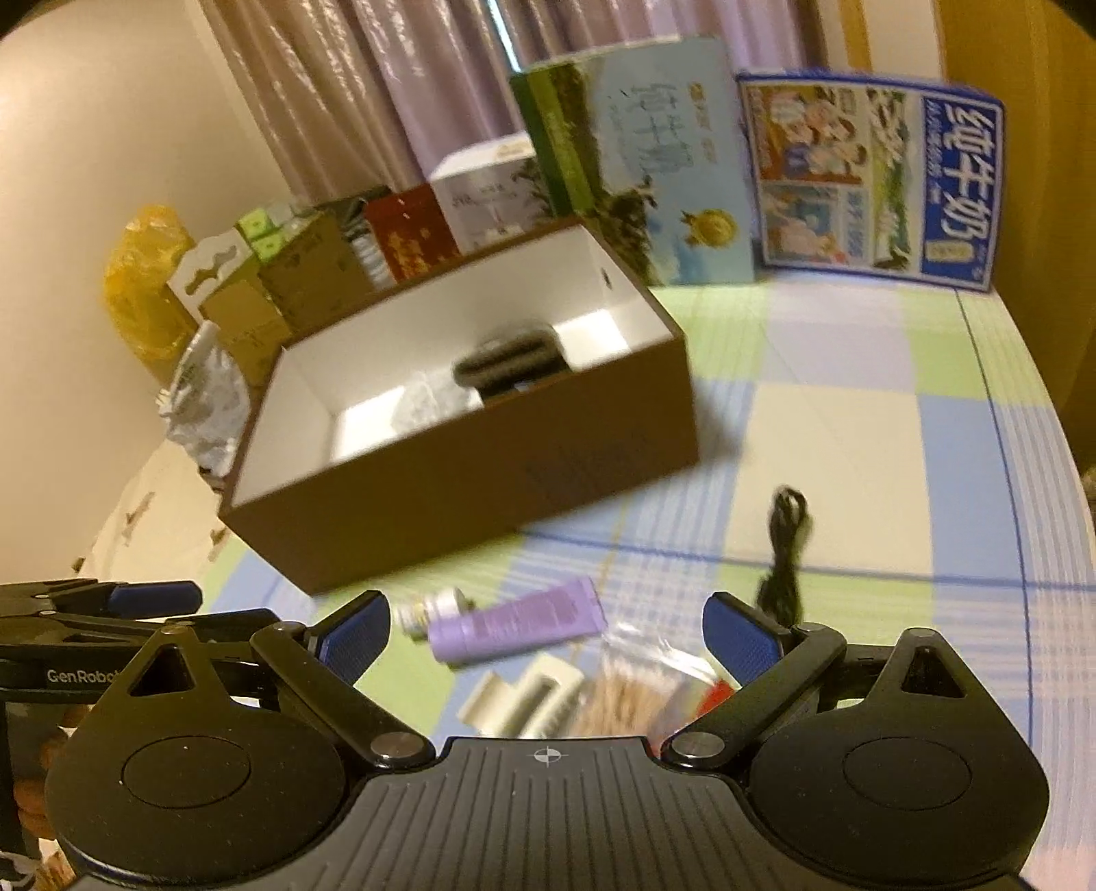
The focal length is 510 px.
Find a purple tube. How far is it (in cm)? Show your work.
Position in the image: (568, 611)
Endpoints: (432, 652), (598, 602)
Apparent span = sqrt((598 - 432)^2 + (652 - 602)^2) = 173 px
True span: about 11.1 cm
Distance from the camera = focal length * true span / apparent span = 510 * 11.1 / 173 = 32.7 cm
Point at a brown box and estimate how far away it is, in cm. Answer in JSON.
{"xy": [336, 506], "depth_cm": 32.6}
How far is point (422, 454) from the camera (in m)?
0.311
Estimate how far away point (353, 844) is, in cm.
3.9
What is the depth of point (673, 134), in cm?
39.2
